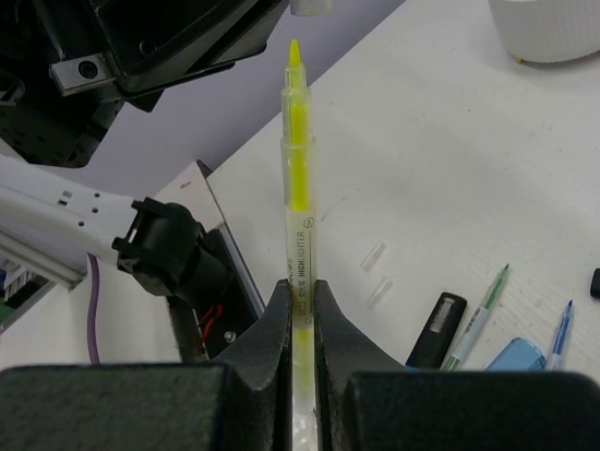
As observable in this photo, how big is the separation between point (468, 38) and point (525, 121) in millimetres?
182

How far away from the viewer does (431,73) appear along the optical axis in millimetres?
557

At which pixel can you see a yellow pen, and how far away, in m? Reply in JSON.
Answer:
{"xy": [297, 157], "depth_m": 0.116}

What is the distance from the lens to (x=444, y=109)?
0.509m

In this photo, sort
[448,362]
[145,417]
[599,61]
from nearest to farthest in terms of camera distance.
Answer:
[145,417] < [448,362] < [599,61]

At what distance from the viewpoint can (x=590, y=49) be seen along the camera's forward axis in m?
0.413

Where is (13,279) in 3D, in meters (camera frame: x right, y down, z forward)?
(-0.709, 0.132, 1.066)

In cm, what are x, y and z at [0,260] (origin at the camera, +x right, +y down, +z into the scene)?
(-75.9, 8.9, 109.3)

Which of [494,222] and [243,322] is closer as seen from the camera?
[494,222]

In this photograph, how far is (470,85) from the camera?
1.661 ft

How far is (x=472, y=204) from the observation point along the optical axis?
418mm

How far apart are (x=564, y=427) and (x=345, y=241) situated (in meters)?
0.453

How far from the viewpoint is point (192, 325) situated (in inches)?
20.87

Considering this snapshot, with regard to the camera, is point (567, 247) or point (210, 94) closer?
point (567, 247)

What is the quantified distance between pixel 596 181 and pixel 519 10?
181mm

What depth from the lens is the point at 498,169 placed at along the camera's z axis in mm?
424

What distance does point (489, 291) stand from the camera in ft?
1.174

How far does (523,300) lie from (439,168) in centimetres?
17.6
